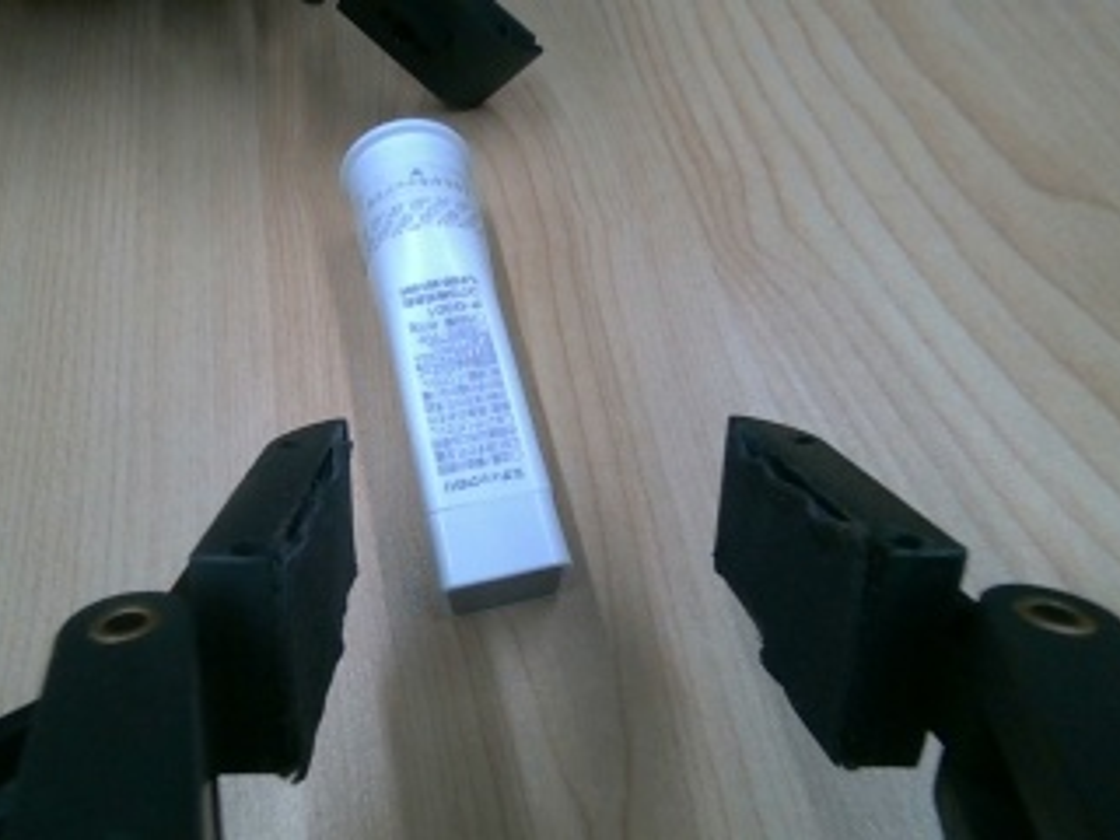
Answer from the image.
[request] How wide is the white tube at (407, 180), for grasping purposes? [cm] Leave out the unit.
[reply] 1.8
